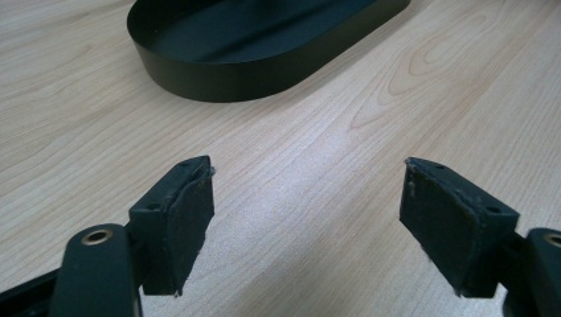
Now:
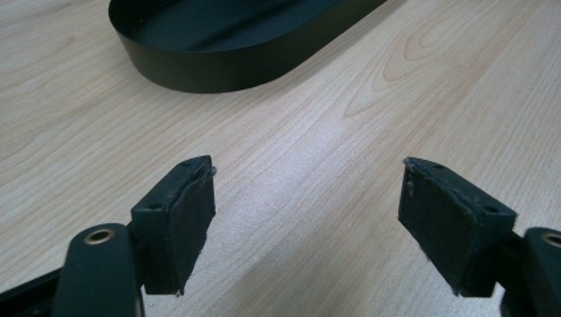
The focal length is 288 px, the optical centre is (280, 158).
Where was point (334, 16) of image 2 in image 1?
[341, 32]
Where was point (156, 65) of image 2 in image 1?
[171, 74]
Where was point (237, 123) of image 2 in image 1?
[247, 132]
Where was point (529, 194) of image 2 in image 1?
[529, 208]
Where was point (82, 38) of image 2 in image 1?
[99, 47]
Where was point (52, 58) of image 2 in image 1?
[70, 65]
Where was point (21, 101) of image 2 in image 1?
[40, 105]
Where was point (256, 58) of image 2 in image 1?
[266, 70]
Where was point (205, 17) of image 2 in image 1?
[217, 29]
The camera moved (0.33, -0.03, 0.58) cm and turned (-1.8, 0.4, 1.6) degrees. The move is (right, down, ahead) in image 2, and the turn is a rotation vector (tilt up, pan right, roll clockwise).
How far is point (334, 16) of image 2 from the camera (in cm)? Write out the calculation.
Match in image 1: (341, 32)
Lens distortion: small
Corrected for the turn = (341, 32) rotated by (1.8, -0.4, -1.6) degrees = (336, 20)
Shift in y = 20 - 16 = 4 px, too small to triangulate
Depth by eye: about 20.3 cm
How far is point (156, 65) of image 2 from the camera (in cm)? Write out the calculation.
Match in image 1: (171, 74)
Lens distortion: small
Corrected for the turn = (171, 74) rotated by (1.8, -0.4, -1.6) degrees = (165, 67)
Shift in x = 165 - 156 = 9 px, too small to triangulate
Depth by eye: about 17.9 cm
